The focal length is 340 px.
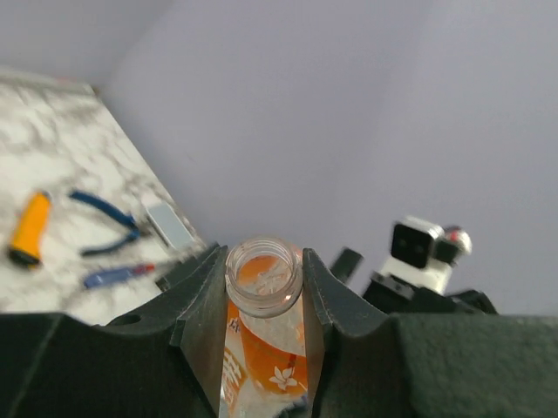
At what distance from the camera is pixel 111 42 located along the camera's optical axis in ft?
2.30

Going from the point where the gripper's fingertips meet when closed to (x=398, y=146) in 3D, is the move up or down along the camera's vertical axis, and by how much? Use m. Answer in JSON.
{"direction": "up", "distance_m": 0.145}

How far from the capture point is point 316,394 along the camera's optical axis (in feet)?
0.27

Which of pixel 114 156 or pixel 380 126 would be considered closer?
pixel 380 126

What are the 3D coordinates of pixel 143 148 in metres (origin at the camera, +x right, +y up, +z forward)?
(-0.329, 0.154, 0.809)

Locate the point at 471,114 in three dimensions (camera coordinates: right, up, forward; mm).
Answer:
(334, 174, 597)

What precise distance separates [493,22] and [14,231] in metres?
0.78

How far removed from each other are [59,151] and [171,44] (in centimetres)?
33.4

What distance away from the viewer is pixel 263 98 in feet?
2.31

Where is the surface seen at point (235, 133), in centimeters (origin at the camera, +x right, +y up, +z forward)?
(-10.0, 17.2, 73.9)

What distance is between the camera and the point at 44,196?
19.36 inches

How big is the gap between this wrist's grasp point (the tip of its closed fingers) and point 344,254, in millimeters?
207

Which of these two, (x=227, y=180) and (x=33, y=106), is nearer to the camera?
(x=33, y=106)

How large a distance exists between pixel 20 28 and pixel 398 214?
0.74 metres

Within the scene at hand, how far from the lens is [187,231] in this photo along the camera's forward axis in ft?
2.31

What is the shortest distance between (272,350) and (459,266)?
621 mm

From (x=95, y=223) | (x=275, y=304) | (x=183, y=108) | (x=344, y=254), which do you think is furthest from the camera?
(x=183, y=108)

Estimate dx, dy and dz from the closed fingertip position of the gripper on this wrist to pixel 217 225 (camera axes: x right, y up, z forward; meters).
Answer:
(-0.143, -0.011, 0.648)

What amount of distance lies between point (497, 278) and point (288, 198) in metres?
0.44

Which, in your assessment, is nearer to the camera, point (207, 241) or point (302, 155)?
point (302, 155)

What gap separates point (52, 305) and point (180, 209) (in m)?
0.38

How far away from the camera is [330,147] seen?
26.98 inches

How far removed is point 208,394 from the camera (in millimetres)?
100

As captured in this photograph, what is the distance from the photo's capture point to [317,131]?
686mm

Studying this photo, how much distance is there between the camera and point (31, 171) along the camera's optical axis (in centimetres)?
51.7

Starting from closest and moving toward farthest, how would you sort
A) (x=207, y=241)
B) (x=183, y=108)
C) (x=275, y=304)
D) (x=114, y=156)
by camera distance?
(x=275, y=304)
(x=114, y=156)
(x=183, y=108)
(x=207, y=241)

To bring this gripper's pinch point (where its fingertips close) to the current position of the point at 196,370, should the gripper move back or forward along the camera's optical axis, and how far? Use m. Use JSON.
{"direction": "back", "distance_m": 0.063}
